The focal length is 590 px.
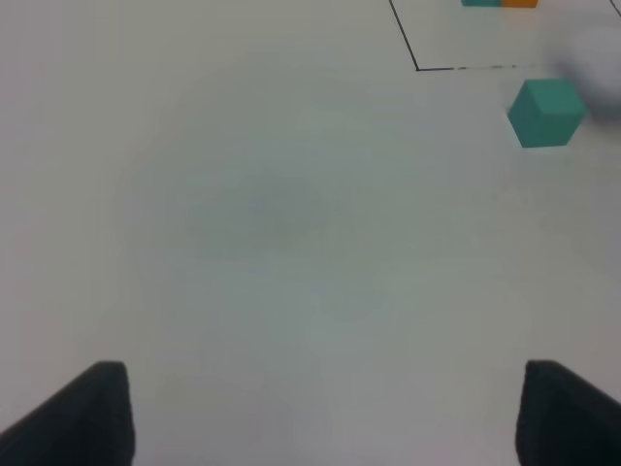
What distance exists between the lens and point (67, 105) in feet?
1.530

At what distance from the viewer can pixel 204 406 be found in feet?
1.116

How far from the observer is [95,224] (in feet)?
1.328

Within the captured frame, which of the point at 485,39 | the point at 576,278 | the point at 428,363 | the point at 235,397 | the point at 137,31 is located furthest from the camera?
the point at 485,39

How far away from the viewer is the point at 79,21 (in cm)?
52.6

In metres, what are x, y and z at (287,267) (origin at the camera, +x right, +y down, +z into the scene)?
(-0.019, 0.021, 0.402)

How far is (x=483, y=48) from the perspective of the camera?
0.569 m

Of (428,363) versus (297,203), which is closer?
(428,363)

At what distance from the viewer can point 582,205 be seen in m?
0.465

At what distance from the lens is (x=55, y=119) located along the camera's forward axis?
456mm

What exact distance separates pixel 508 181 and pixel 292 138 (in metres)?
0.176

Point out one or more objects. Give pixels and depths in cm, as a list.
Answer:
- teal cube [545, 113]: 46.8 cm

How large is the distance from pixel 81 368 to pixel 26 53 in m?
0.293

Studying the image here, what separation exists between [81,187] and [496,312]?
0.302 metres

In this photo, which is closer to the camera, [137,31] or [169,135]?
[169,135]

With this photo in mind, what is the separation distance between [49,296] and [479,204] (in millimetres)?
311

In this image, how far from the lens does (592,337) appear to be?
0.396 meters

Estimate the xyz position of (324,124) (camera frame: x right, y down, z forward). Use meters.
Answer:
(0.007, -0.093, 0.487)
